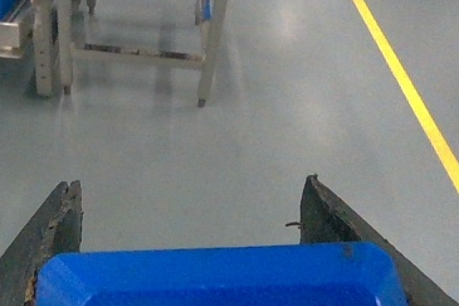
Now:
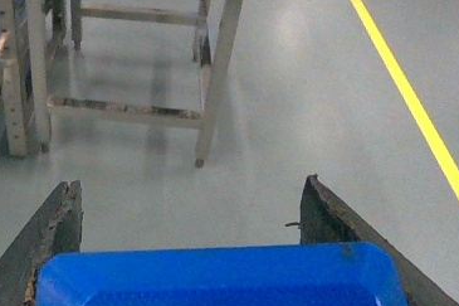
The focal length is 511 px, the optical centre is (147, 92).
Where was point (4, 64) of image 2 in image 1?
[36, 10]
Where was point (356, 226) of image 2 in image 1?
on the gripper
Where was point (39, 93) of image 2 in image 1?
[64, 39]
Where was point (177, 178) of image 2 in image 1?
[182, 115]
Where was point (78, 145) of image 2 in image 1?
[95, 89]
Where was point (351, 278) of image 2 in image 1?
on the gripper
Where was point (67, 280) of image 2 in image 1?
on the gripper
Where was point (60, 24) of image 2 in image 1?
out of view
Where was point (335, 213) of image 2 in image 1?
on the gripper
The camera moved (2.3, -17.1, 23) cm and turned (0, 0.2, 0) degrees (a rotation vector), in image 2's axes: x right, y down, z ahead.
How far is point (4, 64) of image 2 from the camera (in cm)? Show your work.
Same point in image 1: (36, 10)
Lens distortion: small
Without the rotation = (36, 10) rotated by (0, -0.2, 0) degrees = (34, 10)
Disparity in y = 10 − 64 = -54 px
Pixels from centre = 10 − 92 = -82 px
Depth = (focal length × move down − pixels from centre × move ahead) / disparity = (511 × (-17.1) − (-82) × 23) / (-54) = (-8738.1 − (-1886)) / (-54) = -6852.1 / (-54) = 126.9 cm
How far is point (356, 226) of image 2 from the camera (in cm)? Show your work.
Same point in image 1: it moves with the camera, so can't triangulate
Depth ≈ 7.6 cm
